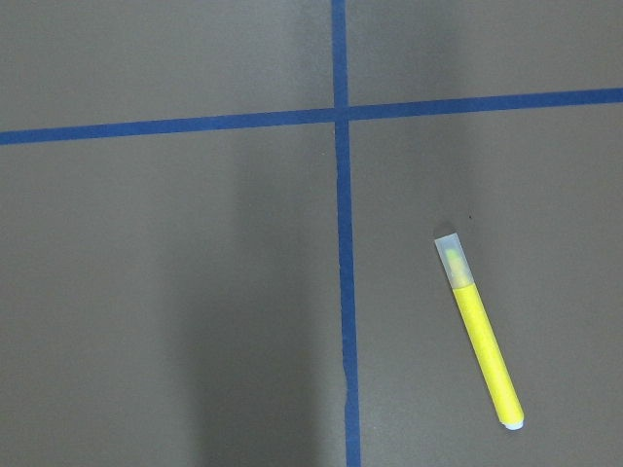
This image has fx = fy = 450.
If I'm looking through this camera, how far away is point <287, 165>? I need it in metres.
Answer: 0.324 m
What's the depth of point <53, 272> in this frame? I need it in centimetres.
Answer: 33.9 cm
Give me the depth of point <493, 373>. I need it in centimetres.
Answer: 30.2 cm
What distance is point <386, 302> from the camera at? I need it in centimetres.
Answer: 31.6 cm
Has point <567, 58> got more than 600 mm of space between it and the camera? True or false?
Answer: False
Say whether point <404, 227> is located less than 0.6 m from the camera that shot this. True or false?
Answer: True
